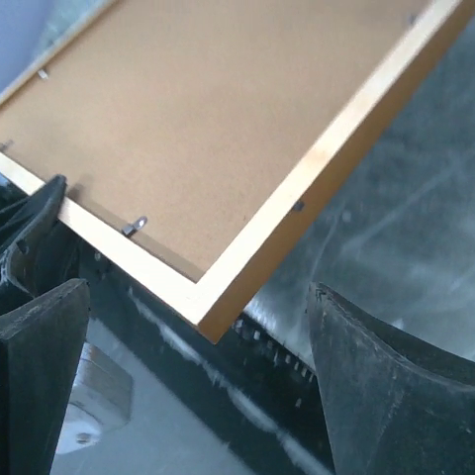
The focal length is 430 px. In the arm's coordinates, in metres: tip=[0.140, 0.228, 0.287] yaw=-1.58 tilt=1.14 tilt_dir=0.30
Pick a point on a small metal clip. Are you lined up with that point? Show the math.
Small metal clip: pixel (130, 228)
Where the gripper would land if lowered straight down: (380, 302)
Offset right in the picture ≈ -0.090 m
Offset up in the picture ≈ 0.040 m
Picture right, in the arm's axes = (cos(yaw), sin(yaw)) = (cos(-1.58), sin(-1.58)) = (-0.009, -1.000)
Picture up, in the arm's axes = (-sin(yaw), cos(yaw)) = (1.000, -0.009)
Move = offset right · picture right + offset up · picture up = -0.090 · (-0.009, -1.000) + 0.040 · (1.000, -0.009) = (0.041, 0.090) m
Goal = tip + move = (0.140, 0.228) + (0.041, 0.090) = (0.181, 0.318) m
Length of the move = √(0.041² + 0.090²) = 0.099 m
Lined up (within 0.02 m)? 0.099 ≥ 0.02, so no
